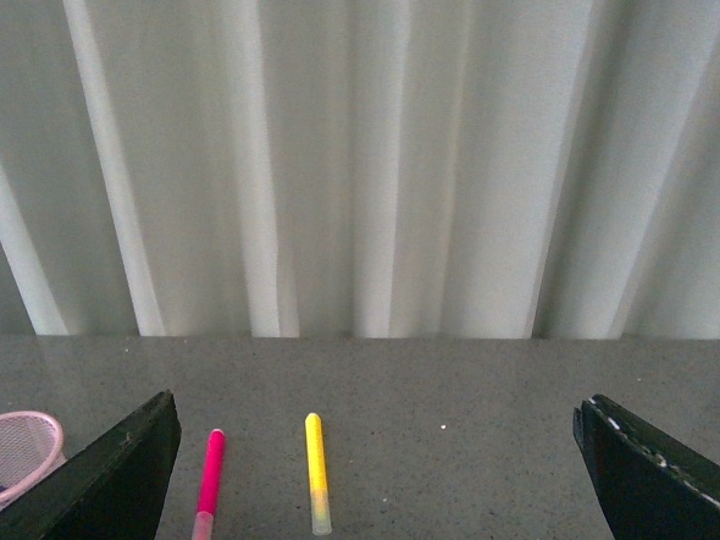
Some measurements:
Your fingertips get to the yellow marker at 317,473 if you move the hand one inch left, eleven inches down and nine inches forward.
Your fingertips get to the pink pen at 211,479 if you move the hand four inches left, eleven inches down and eight inches forward.
